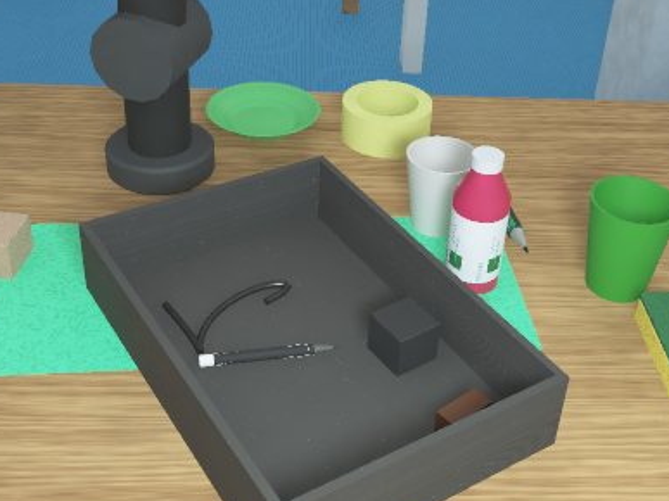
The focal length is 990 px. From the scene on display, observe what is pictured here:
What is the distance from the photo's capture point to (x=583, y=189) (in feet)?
3.729

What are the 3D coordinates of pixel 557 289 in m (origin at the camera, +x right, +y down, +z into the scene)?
(0.224, 0.039, 0.984)

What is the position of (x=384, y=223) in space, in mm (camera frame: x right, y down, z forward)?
(48, -26, 943)

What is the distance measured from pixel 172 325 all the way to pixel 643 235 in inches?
17.51

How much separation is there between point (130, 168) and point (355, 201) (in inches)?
10.29

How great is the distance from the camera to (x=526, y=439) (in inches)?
31.10

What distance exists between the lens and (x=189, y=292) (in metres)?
0.956

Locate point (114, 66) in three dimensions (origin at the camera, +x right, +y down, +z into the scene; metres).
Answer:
(-0.225, -0.189, 1.016)

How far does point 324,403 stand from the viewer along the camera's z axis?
845 millimetres

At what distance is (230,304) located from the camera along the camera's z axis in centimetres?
93.9

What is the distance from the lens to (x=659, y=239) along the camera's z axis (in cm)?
91.5

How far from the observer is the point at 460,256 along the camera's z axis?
0.951 m

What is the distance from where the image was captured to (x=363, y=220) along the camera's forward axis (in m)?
0.977

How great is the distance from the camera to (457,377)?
2.869ft

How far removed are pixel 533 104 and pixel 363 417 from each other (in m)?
0.625
